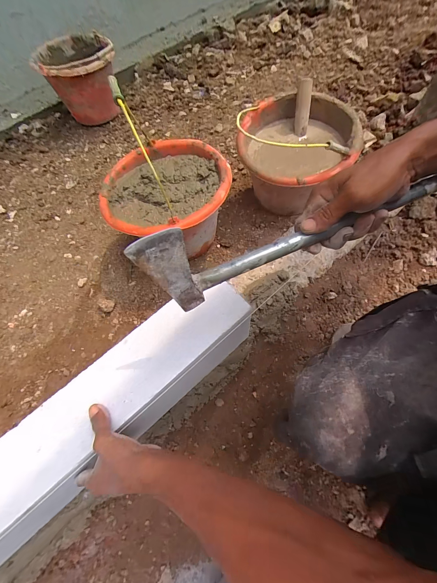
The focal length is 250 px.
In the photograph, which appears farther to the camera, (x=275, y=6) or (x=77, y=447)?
(x=275, y=6)

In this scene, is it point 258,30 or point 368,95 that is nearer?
point 368,95

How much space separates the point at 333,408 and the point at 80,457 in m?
0.312

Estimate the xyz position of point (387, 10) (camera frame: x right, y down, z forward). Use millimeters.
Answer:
(761, -1264, 1141)

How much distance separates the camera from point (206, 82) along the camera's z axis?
1003mm

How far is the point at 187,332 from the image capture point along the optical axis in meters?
0.380

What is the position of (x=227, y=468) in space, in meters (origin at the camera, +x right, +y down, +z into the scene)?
(0.017, 0.333, 0.477)

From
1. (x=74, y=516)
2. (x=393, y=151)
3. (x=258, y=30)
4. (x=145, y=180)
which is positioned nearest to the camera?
(x=393, y=151)

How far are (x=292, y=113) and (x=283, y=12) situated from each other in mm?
1042

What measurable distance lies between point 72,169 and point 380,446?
1.063m

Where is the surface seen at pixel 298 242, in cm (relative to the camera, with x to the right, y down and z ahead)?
(8.8, -5.4, 27.6)

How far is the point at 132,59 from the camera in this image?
3.668ft

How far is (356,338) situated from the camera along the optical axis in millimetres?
299

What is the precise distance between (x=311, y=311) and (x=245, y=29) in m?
1.338

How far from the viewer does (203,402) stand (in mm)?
529

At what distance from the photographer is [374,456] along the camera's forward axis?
227mm

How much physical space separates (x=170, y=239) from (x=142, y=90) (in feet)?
3.744

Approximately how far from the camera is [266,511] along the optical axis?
20.3 cm

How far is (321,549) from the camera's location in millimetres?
172

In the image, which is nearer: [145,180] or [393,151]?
[393,151]

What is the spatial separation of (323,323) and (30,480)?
57.8 centimetres

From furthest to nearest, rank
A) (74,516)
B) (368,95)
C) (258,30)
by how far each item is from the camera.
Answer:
(258,30) > (368,95) > (74,516)

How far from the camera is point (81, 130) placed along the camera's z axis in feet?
3.125
